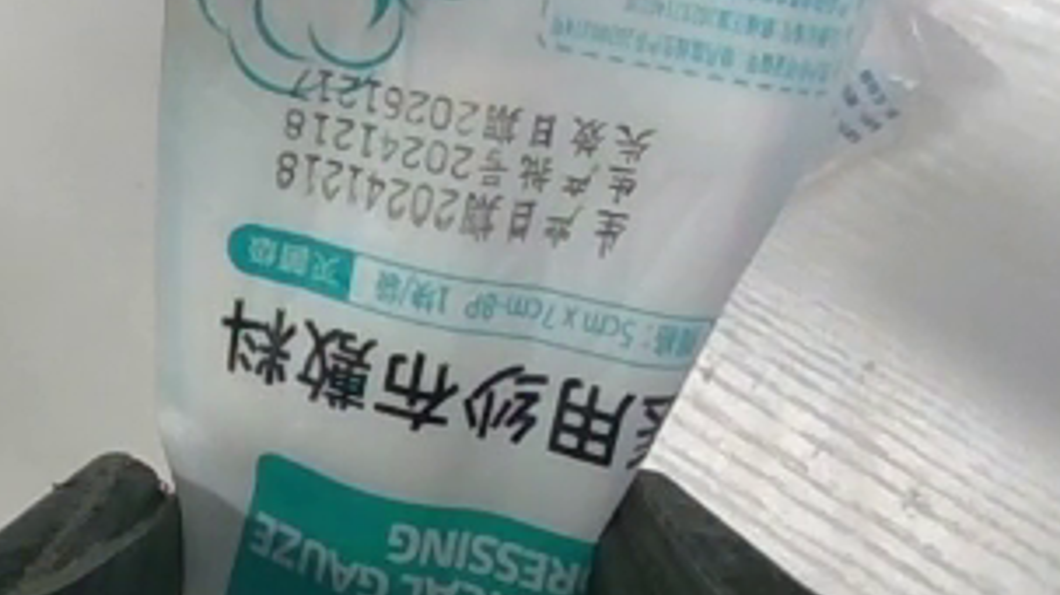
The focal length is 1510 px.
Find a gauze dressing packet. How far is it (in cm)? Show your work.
Location: (509, 78)
Opposite edges: (164, 168), (699, 342)
Size in the image = √((699 - 164)² + (342 - 168)²) = 563 px
True size ≈ 4.7 cm
Depth = focal length · true size / size in the image = 1510 · 4.7 / 563 = 12.6 cm
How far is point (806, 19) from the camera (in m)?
0.12
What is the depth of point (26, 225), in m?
0.37
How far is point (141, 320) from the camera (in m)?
0.36
